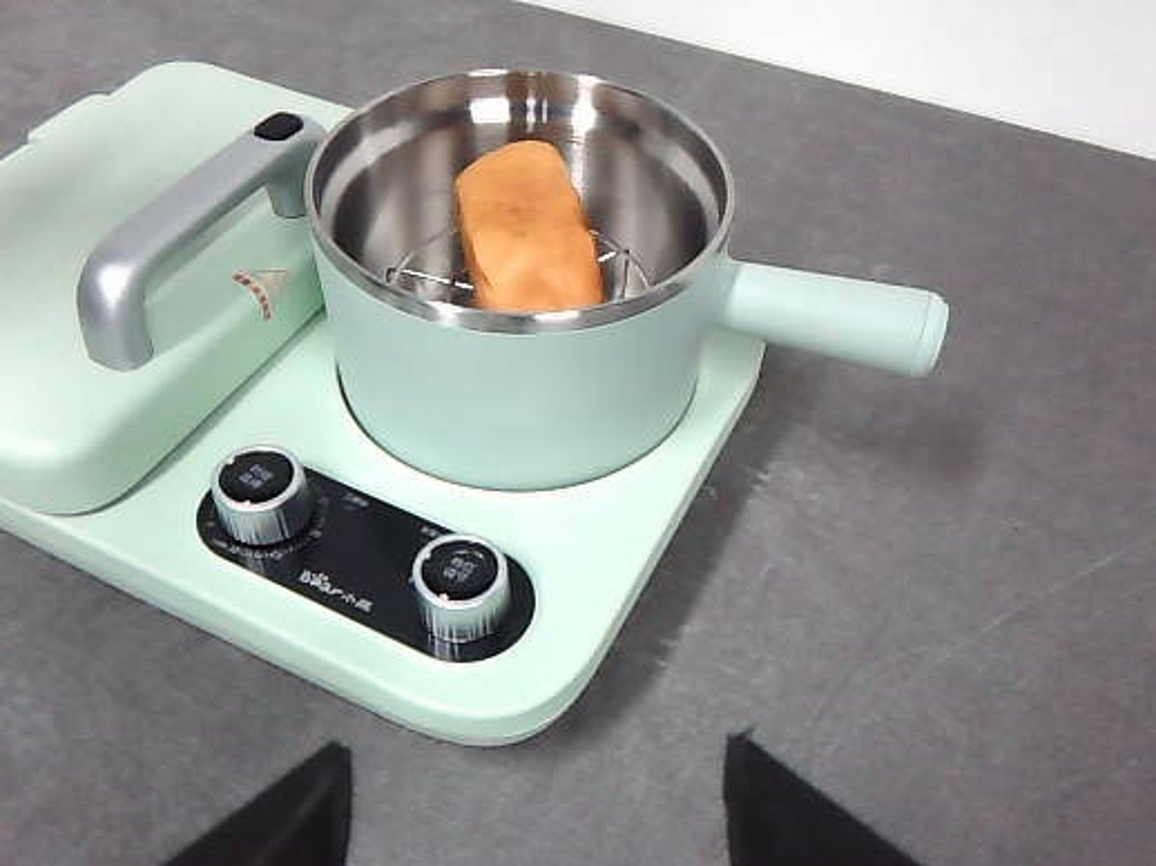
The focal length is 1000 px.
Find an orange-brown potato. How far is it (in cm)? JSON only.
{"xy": [523, 231], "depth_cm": 36.0}
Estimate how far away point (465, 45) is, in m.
0.73
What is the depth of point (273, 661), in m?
0.37
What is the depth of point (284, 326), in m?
0.43
